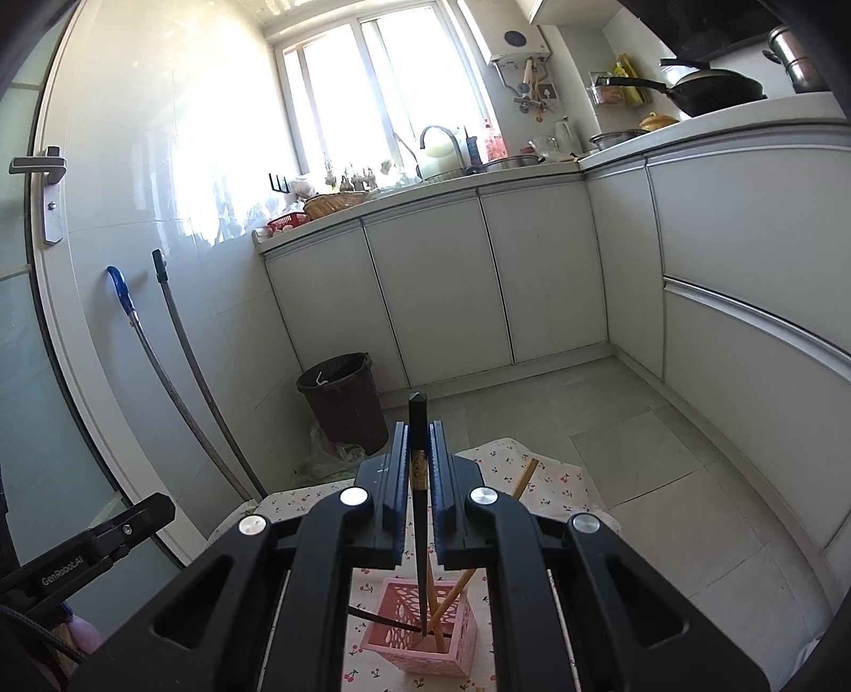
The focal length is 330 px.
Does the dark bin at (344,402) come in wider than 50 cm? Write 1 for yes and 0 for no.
0
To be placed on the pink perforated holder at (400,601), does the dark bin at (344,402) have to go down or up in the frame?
Down.
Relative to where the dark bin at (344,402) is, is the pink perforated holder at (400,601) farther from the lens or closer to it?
Closer.
